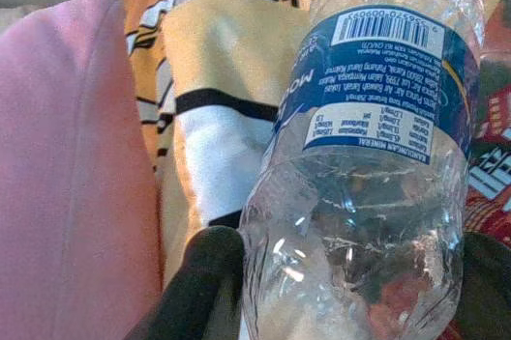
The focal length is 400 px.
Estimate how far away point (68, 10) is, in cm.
18.1
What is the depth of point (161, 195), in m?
0.191
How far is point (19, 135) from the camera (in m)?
0.159
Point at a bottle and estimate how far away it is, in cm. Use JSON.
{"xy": [357, 221], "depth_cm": 8.7}
